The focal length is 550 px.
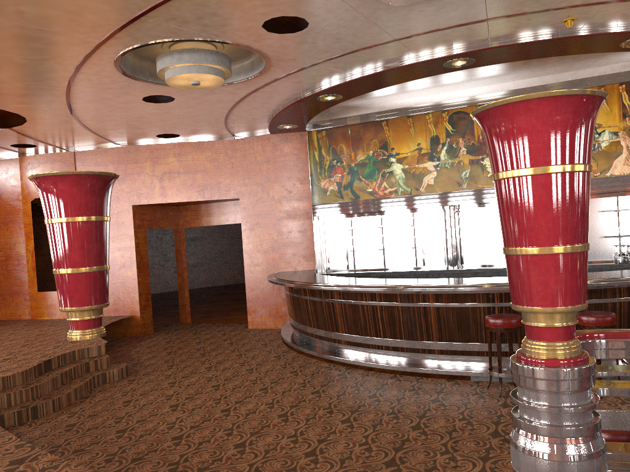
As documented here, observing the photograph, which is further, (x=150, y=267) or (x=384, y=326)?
(x=150, y=267)

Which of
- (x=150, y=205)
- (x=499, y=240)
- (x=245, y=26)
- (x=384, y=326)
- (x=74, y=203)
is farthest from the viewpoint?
(x=150, y=205)

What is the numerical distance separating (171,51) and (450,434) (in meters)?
4.50

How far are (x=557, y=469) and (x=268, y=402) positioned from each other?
4.28 m

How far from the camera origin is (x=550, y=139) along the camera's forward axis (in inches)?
59.7

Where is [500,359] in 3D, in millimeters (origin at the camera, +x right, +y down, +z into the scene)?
(1782, 1112, 5240)

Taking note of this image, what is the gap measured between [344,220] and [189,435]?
5750 millimetres

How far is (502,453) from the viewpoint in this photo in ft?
13.0

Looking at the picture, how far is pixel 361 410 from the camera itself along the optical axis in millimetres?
5110

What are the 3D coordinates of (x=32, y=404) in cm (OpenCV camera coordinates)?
(-289, 165, 558)

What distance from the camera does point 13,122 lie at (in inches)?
359

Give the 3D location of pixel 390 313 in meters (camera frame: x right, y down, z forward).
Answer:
(0.90, 0.82, 6.43)

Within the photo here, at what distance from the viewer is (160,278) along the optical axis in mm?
19750

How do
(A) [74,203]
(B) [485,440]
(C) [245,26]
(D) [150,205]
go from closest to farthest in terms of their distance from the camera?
1. (A) [74,203]
2. (B) [485,440]
3. (C) [245,26]
4. (D) [150,205]

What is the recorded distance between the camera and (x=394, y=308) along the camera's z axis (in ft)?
21.0

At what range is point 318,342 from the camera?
300 inches

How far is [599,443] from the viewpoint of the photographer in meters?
1.58

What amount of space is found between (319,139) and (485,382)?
551 cm

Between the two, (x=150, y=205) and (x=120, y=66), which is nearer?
(x=120, y=66)

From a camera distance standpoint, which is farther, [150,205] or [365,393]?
[150,205]

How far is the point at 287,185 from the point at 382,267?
2.25 meters

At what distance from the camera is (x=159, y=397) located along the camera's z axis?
6.00 metres

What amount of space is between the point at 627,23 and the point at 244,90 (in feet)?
14.3
